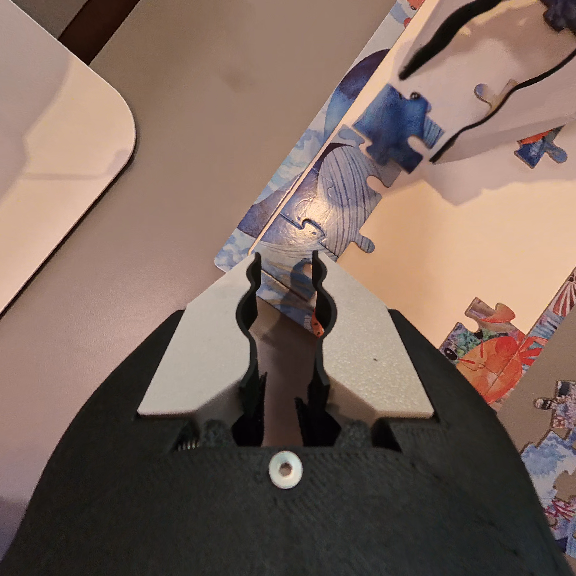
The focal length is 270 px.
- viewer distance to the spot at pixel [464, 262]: 7 inches.
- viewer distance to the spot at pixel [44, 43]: 6 inches.
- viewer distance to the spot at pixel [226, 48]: 6 inches.
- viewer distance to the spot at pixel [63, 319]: 6 inches.
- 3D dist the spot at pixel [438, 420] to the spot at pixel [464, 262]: 6 inches.
